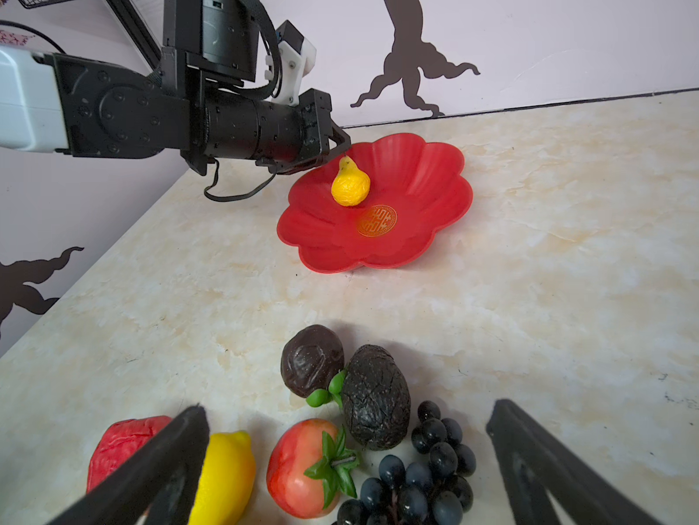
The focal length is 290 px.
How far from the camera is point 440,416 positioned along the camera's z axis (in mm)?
254

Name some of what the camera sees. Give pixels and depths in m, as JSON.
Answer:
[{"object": "yellow pear", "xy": [350, 185], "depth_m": 0.414}, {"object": "strawberry", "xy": [304, 469], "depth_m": 0.216}, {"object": "red flower-shaped fruit bowl", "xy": [421, 191], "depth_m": 0.418}]

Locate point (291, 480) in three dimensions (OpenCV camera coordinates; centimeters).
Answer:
(-4.1, 14.5, 21.5)

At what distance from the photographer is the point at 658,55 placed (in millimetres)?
415

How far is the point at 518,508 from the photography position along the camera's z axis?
88 millimetres

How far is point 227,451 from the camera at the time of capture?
23.7cm

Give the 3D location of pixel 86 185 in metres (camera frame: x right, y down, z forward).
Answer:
(-0.552, -0.151, 0.612)

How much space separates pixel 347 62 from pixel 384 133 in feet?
0.500

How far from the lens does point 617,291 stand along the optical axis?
0.893 ft

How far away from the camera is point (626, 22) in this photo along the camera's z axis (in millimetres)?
405

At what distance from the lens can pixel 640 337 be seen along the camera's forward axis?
0.805 ft

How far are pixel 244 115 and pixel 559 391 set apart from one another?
349 millimetres

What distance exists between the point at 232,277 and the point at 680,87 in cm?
71.3

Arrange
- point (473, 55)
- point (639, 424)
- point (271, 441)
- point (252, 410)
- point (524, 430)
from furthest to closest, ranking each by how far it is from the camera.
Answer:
point (473, 55) → point (252, 410) → point (271, 441) → point (639, 424) → point (524, 430)

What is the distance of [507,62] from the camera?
19.04 inches

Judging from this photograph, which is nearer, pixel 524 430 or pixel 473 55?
pixel 524 430

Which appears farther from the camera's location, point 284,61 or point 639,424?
point 284,61

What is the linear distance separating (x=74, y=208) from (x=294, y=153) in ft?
1.881
